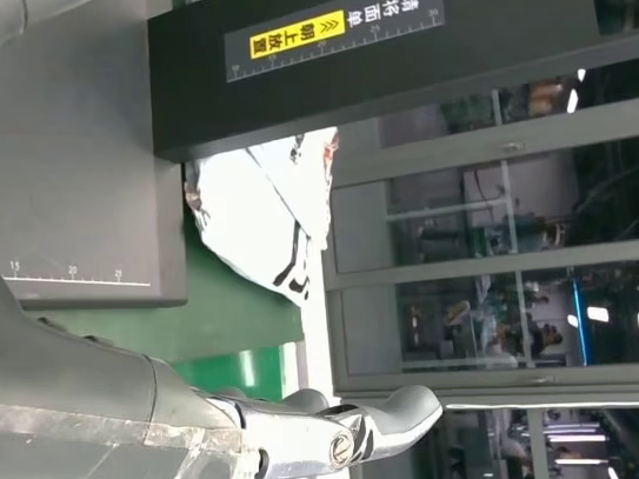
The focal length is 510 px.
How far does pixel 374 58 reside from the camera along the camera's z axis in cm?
43.6

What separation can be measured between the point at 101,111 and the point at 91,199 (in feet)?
0.282

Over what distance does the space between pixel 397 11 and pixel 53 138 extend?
300 mm

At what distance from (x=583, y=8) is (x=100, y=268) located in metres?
0.429

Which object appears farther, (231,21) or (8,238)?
(231,21)

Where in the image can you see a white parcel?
[265, 212]

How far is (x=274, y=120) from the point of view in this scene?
467 millimetres

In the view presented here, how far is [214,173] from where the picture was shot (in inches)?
22.41

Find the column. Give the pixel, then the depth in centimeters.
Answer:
[378, 53], 43.5 centimeters

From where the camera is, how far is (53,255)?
0.385 meters

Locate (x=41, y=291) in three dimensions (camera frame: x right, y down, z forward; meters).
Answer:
(-0.208, 0.039, 0.373)

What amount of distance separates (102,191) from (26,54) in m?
0.119

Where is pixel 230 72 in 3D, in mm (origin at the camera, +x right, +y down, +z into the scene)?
(-85, -159, 488)

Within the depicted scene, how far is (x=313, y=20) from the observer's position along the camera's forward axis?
0.461 meters

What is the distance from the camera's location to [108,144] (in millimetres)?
458

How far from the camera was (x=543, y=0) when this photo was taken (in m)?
0.391

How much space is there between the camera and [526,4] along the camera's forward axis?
15.55 inches
